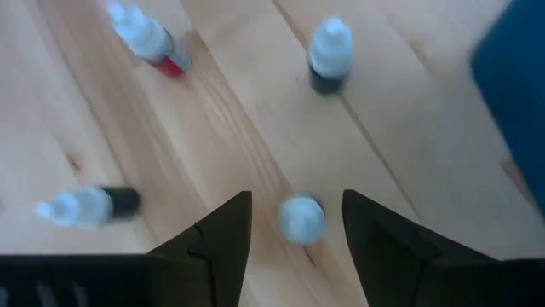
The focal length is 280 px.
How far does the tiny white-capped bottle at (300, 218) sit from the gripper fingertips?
Approximately 0.6 in.
